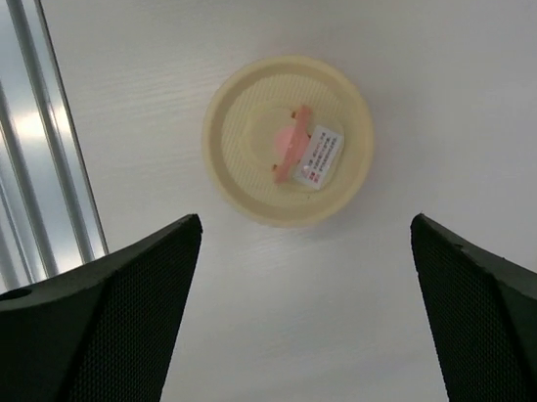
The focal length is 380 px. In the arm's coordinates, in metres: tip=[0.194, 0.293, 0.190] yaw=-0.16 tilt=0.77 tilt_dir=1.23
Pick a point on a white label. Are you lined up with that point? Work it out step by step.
White label: at (311, 171)
Spot straight below the gripper: (276, 179)
Offset right in the picture ≈ 0.023 m
Offset up in the picture ≈ 0.006 m
Picture right, in the arm's axes = (cos(yaw), sin(yaw)) = (cos(-0.16), sin(-0.16)) = (0.987, -0.159)
Picture up, in the arm's axes = (-sin(yaw), cos(yaw)) = (0.159, 0.987)
Move = offset right × picture right + offset up × picture up = 0.023 × (0.987, -0.159) + 0.006 × (0.159, 0.987) = (0.024, 0.002) m
Goal = tip + move = (0.194, 0.293) + (0.024, 0.002) = (0.218, 0.295) m
Distance to move = √(0.024² + 0.002²) = 0.024 m
Lined up (within 0.02 m)? 0.024 ≥ 0.02, so no
